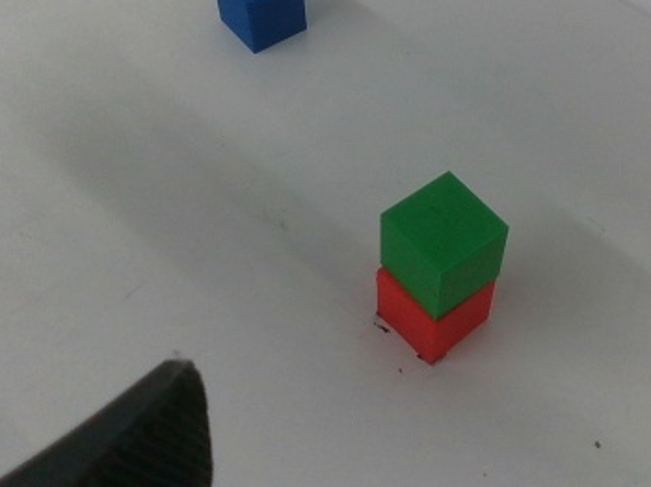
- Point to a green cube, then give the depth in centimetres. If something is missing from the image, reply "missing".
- (443, 235), 43.8 cm
